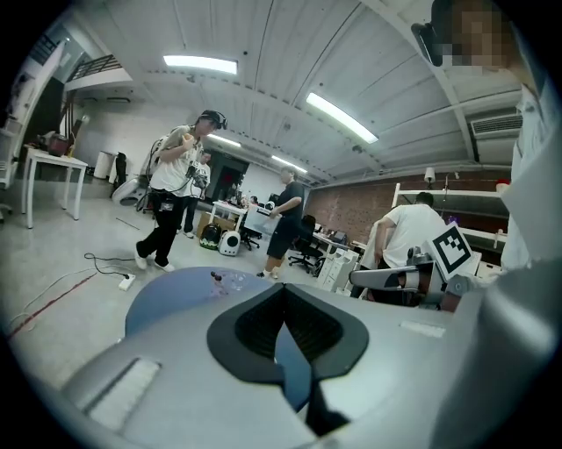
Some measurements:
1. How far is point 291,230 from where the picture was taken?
62.4 inches
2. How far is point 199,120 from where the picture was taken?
34.9 inches
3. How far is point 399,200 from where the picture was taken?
68.7 inches
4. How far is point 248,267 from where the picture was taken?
75.9 inches
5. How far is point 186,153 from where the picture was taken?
36.0 inches
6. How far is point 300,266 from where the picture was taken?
110.3 inches
